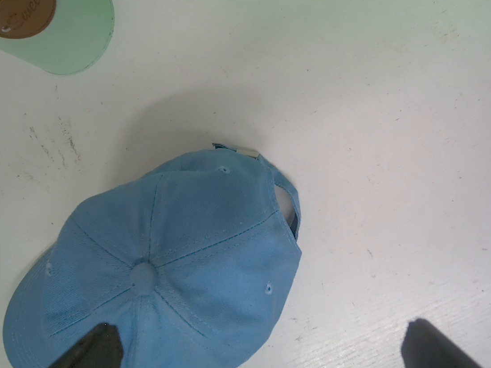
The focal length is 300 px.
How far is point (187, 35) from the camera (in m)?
0.301
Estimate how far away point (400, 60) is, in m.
0.272
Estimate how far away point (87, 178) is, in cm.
30.7
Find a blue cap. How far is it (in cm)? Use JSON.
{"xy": [159, 271], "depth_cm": 17.2}
